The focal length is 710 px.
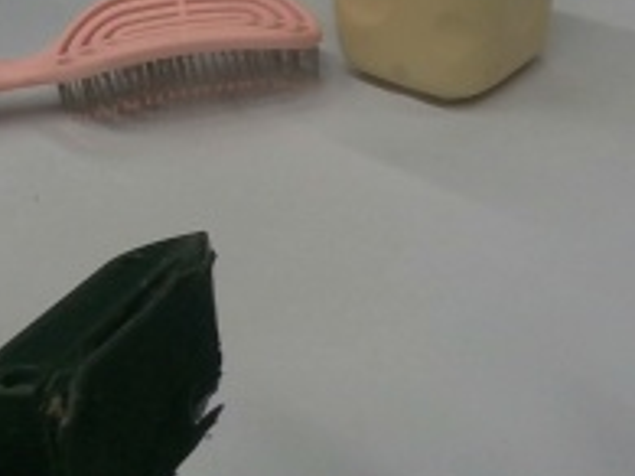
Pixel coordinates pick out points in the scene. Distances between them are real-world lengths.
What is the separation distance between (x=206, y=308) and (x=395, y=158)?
0.198 meters

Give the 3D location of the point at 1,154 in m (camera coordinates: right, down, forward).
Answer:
(-0.127, -0.034, 0.315)

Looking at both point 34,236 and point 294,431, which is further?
point 34,236

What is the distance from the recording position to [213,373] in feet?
0.307

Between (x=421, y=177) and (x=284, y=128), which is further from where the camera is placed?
(x=284, y=128)

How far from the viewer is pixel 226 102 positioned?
1.087ft

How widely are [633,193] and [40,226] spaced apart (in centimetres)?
21.4

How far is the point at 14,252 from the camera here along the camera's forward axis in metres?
0.262

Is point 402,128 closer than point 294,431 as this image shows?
No

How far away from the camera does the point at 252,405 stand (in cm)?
19.5

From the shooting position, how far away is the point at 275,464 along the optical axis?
7.08 inches

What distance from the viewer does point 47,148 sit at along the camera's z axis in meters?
0.316

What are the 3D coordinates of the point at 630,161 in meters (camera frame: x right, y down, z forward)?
(0.122, -0.030, 0.261)

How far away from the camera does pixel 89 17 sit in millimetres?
344

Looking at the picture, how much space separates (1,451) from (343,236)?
18.4 cm

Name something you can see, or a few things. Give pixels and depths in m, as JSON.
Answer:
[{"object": "brush", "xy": [76, 50], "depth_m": 0.327}]

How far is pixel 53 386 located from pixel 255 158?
230 millimetres

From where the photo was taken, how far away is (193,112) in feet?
1.073
